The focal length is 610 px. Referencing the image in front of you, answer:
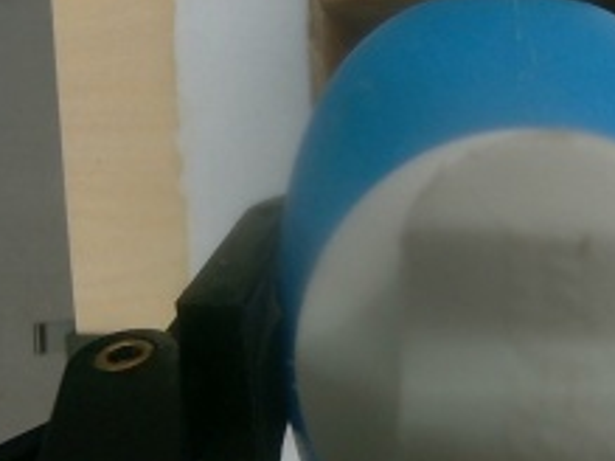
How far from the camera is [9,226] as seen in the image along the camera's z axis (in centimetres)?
120.2

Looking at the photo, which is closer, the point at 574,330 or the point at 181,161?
the point at 574,330

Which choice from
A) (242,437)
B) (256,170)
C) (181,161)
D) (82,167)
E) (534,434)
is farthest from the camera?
(82,167)

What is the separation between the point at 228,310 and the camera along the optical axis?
7.6cm

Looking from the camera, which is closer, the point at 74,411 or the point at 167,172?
the point at 74,411

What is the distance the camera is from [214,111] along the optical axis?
1.143 ft

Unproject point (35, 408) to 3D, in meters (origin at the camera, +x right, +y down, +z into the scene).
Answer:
(-0.480, 0.319, 1.220)

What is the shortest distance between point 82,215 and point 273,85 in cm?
14.6

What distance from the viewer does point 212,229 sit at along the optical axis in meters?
0.36

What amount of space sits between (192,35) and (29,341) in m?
1.01

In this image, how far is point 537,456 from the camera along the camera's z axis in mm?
53

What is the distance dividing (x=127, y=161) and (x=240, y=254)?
1.017 feet

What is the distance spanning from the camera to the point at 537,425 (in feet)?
0.17

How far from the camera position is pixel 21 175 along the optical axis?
1187 millimetres

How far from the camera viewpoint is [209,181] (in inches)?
13.93

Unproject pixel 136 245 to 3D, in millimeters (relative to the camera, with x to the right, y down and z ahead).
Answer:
(-99, 8, 386)

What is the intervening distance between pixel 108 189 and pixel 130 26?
97 millimetres
